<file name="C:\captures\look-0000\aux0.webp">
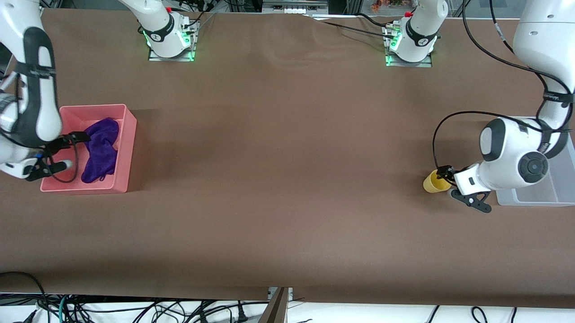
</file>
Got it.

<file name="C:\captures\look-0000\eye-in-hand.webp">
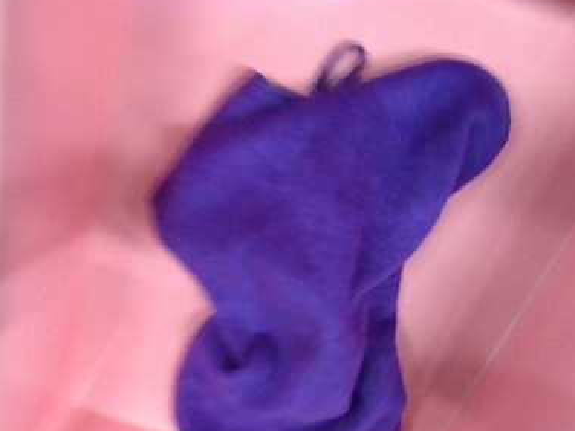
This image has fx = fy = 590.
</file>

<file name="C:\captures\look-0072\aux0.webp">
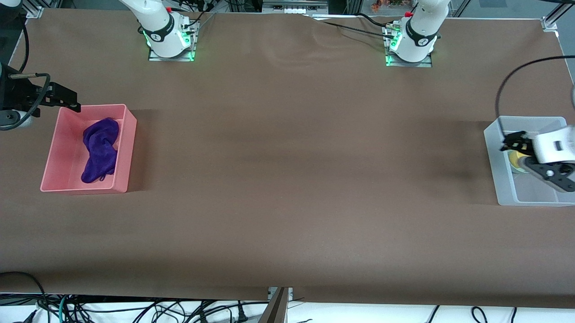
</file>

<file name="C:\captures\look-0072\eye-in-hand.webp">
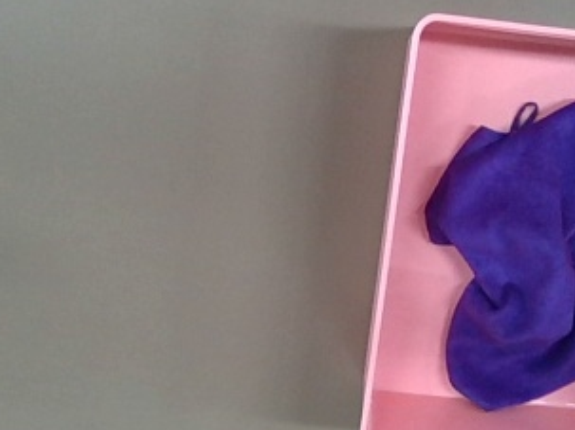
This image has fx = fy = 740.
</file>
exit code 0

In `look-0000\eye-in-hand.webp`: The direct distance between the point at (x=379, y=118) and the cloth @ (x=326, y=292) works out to 7.7 cm.
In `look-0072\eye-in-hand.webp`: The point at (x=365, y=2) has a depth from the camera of 54.4 cm.
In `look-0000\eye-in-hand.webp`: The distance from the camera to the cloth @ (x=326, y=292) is 26.3 cm.
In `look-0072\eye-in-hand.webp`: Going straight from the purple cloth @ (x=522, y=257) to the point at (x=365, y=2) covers 22.6 cm.
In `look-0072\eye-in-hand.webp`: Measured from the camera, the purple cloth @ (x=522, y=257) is 55.7 cm away.
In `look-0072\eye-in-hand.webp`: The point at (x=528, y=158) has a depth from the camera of 54.4 cm.
